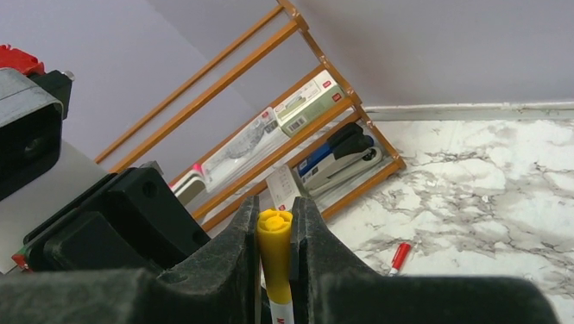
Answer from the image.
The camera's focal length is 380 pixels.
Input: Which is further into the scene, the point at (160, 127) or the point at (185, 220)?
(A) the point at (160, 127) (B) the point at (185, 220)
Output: (A)
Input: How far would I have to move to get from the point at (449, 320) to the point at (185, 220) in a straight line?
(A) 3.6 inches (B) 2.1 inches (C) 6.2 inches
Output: (C)
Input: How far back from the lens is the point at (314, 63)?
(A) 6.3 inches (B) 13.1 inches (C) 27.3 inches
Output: (C)
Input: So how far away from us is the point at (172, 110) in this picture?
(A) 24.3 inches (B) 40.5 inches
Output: (A)
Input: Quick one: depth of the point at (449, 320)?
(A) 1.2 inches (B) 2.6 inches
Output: (A)
